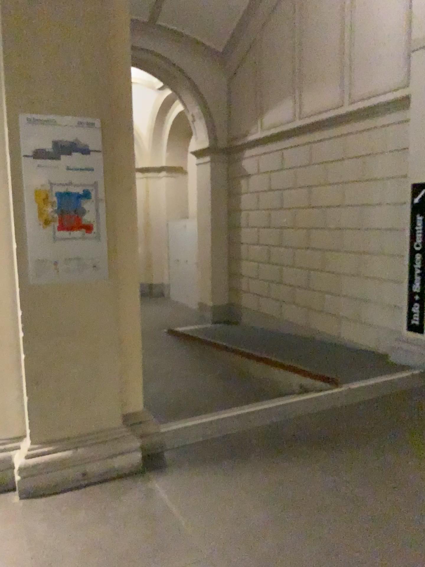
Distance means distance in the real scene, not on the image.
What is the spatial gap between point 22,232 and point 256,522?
6.35ft

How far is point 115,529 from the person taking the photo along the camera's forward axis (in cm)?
236

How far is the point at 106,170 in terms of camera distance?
2.83m

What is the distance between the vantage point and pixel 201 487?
2709 mm

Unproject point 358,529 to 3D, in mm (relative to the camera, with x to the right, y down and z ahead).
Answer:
(711, 1211, 2334)

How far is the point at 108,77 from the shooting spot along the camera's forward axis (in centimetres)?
280

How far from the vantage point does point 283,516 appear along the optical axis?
2.44m

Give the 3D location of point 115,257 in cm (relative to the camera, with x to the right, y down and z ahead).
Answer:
(-60, -15, 293)

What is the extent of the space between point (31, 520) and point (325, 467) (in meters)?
1.68

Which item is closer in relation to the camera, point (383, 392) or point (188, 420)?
point (188, 420)

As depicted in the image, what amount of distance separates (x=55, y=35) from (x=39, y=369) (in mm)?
1811

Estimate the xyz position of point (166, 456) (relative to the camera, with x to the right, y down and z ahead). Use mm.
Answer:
(-302, 1110, 3035)

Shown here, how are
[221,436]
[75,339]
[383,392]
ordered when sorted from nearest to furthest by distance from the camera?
[75,339] → [221,436] → [383,392]

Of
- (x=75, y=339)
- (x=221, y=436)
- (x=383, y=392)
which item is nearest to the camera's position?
(x=75, y=339)

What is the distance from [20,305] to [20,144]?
857 mm

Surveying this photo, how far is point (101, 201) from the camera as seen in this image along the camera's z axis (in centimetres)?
277

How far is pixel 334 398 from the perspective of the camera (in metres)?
3.90

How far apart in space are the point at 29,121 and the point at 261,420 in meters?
2.52

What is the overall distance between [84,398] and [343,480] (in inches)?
62.5

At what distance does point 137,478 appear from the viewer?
9.25 ft

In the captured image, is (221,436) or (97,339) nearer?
(97,339)

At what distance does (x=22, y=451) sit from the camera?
8.81ft
